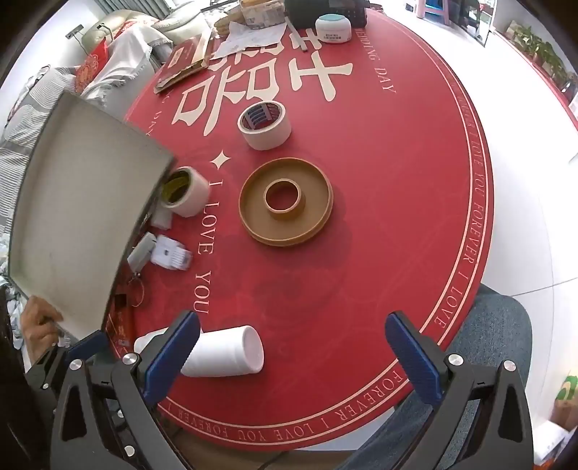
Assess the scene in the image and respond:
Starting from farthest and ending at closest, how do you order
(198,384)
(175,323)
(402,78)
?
(402,78), (198,384), (175,323)

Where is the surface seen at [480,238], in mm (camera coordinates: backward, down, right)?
(-157, -9, 181)

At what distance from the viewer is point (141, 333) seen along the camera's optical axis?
0.208 meters

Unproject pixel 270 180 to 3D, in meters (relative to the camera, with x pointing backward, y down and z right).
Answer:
(-0.206, -0.063, -0.020)

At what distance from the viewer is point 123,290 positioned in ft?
0.734

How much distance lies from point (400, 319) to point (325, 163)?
16.2 cm

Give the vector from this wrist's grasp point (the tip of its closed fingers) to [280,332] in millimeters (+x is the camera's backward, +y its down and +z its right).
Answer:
(-49, 36, -10)

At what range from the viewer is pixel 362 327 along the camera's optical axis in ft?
0.544

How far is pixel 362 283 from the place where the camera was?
174 mm

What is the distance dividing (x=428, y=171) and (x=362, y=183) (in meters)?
0.073

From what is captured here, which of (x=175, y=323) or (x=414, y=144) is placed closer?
(x=175, y=323)

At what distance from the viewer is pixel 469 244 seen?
0.159 metres

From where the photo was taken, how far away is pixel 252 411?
16.5 cm

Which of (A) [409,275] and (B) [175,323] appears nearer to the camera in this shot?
(B) [175,323]

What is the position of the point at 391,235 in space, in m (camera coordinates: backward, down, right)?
(-0.178, -0.009, 0.086)

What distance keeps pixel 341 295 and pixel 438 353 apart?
110mm

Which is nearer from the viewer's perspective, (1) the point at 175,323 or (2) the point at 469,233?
(1) the point at 175,323

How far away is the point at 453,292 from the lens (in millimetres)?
154

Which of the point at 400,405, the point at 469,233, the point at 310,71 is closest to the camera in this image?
the point at 400,405

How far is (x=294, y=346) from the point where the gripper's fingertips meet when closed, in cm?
6.5

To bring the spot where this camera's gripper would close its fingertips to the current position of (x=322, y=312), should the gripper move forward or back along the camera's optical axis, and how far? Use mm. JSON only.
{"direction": "forward", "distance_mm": 46}

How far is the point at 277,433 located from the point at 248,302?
13.4 cm

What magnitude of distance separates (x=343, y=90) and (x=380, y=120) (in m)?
0.069

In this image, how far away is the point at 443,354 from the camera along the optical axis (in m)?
0.066

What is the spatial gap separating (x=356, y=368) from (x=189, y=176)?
0.236m

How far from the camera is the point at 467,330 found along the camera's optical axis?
136mm

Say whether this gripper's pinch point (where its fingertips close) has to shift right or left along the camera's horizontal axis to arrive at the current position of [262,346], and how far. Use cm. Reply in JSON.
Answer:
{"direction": "left", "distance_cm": 2.5}
